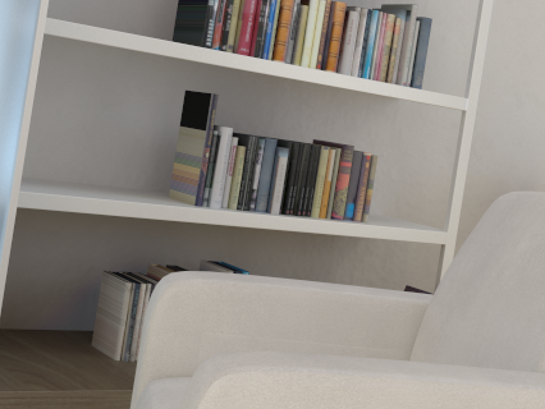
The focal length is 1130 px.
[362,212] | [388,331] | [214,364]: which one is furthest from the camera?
[362,212]

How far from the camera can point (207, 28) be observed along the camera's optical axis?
3.35 meters

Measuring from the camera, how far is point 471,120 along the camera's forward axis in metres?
3.83

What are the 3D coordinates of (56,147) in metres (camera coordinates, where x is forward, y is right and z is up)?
(3.62, -0.66, 0.18)

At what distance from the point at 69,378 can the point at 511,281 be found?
1.44 metres

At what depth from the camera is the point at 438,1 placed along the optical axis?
426 cm

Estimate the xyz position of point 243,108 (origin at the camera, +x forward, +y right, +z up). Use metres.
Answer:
(3.92, -0.10, 0.33)

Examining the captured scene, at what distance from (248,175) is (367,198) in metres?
0.45

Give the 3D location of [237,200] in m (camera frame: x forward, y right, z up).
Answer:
(3.50, -0.10, 0.01)

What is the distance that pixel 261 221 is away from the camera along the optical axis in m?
3.48

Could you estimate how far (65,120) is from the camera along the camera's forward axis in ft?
11.9

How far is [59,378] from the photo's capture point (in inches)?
122

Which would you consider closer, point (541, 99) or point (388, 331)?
point (388, 331)

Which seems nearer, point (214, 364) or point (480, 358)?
point (214, 364)

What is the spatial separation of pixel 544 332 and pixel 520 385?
21 cm

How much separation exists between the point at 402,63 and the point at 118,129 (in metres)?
0.95

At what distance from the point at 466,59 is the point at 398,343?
7.03 ft

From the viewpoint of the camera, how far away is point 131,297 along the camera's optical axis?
339cm

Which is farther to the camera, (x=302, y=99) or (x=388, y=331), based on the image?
(x=302, y=99)

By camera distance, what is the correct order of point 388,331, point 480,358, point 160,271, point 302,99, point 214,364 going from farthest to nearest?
point 302,99 → point 160,271 → point 388,331 → point 480,358 → point 214,364

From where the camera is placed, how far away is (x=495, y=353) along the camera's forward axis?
2.01 meters

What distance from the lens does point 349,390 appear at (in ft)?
5.38

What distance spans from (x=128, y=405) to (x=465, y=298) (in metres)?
1.17
